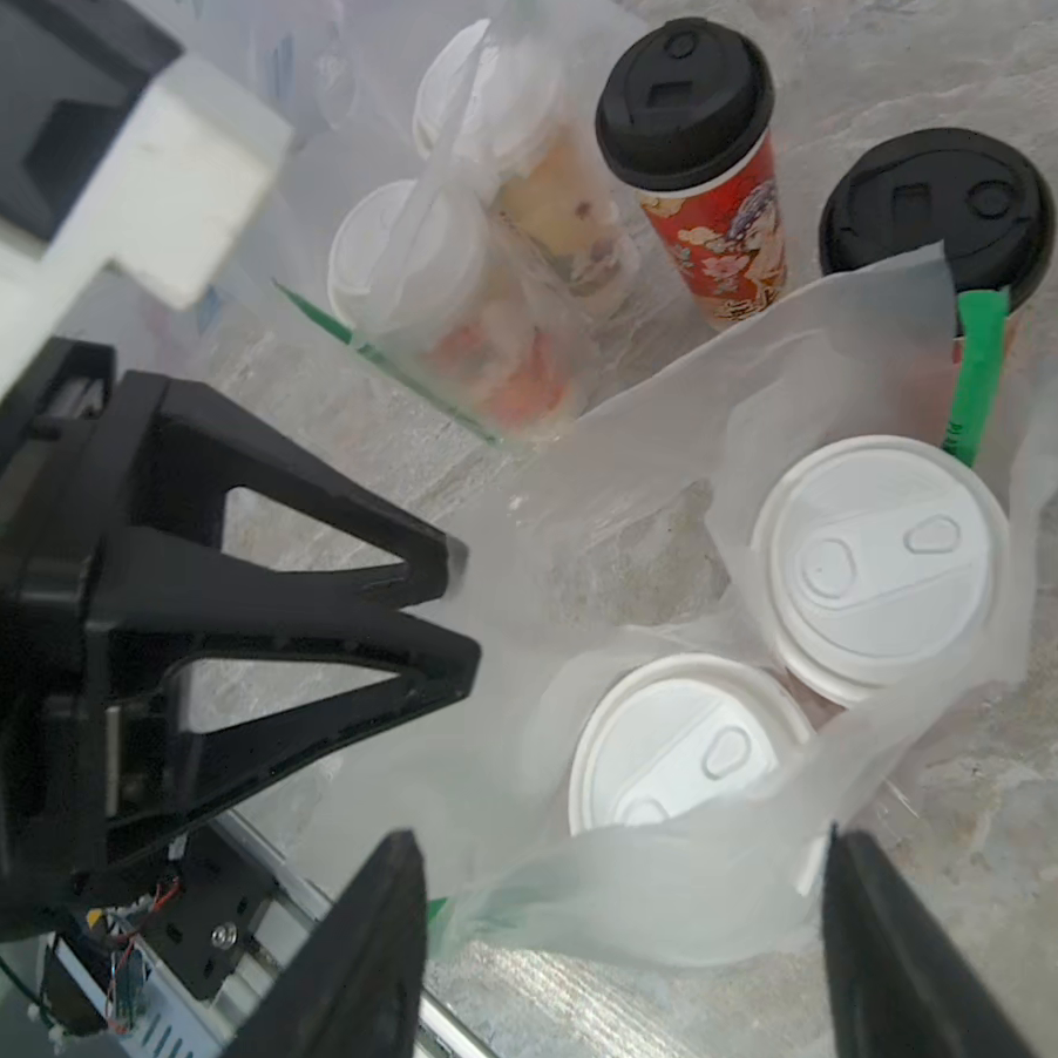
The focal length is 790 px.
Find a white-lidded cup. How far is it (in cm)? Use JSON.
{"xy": [881, 534], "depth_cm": 26.8}
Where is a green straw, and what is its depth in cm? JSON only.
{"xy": [983, 310], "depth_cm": 23.3}
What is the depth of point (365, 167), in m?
0.42
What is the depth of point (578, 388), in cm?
52.4
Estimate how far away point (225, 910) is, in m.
0.47
